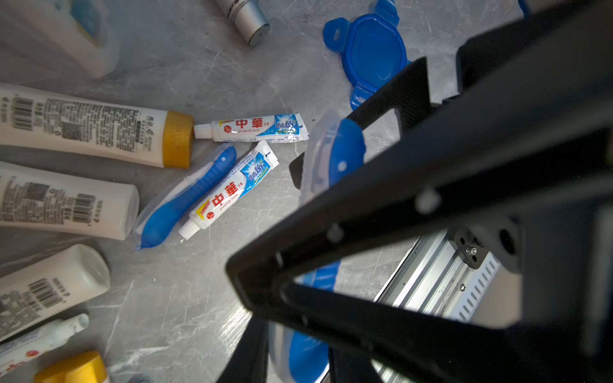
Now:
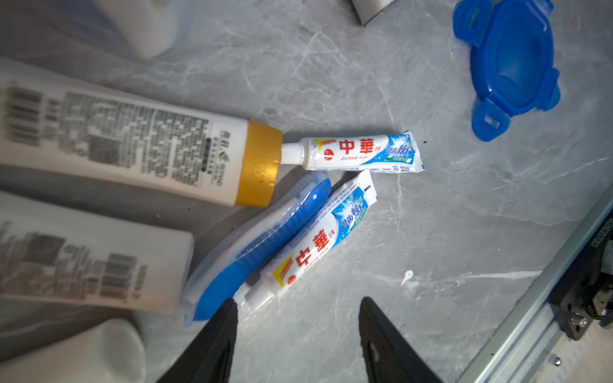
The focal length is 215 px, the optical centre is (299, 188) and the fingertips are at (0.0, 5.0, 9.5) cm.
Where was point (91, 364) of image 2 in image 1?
[70, 264]
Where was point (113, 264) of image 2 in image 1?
[80, 199]
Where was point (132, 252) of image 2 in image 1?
[93, 193]
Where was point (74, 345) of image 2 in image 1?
[57, 256]
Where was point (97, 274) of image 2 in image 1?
[70, 206]
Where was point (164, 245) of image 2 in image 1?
[115, 191]
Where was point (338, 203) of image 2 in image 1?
[245, 164]
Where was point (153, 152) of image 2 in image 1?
[102, 131]
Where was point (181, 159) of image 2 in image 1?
[122, 135]
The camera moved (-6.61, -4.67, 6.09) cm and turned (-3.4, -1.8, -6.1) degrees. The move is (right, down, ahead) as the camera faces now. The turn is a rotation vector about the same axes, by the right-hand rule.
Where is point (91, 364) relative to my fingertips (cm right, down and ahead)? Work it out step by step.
Match in image 1: (70, 264)
Lens distortion: small
With the camera's turn undone = (70, 264) rotated by (3.4, 1.8, 6.1) degrees = (82, 225)
Parallax in y = 225 - 364 = -139 px
Pixels from centre = 225 - 188 = 37 px
Depth = (focal length · move down - pixels from centre · move ahead) / parallax = (215 · (-4.67) - 37 · 6.09) / (-139) = (-1004.05 - 225.33) / (-139) = -1229.38 / (-139) = 8.8 cm
Right of the camera ≈ -8.5 cm
Down from the camera ≈ 6.8 cm
From the fingertips = (right, down, depth) - fingertips = (-8.5, 6.8, 8.8) - (0.0, 5.0, 9.5) = (-8.5, 1.8, -0.7) cm
Between the fingers? no
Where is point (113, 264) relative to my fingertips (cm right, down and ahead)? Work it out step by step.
Match in image 1: (80, 199)
Lens distortion: small
With the camera's turn undone = (80, 199) rotated by (3.4, 1.8, 6.1) degrees = (94, 164)
Parallax in y = 164 - 264 = -100 px
Pixels from centre = 164 - 188 = -24 px
Depth = (focal length · move down - pixels from centre · move ahead) / parallax = (215 · (-4.67) - (-24) · 6.09) / (-100) = (-1004.05 - (-146.16)) / (-100) = -857.89 / (-100) = 8.6 cm
Right of the camera ≈ -7.5 cm
Down from the camera ≈ 2.8 cm
From the fingertips = (right, down, depth) - fingertips = (-7.5, 2.8, 8.6) - (0.0, 5.0, 9.5) = (-7.5, -2.2, -0.9) cm
Between the fingers? no
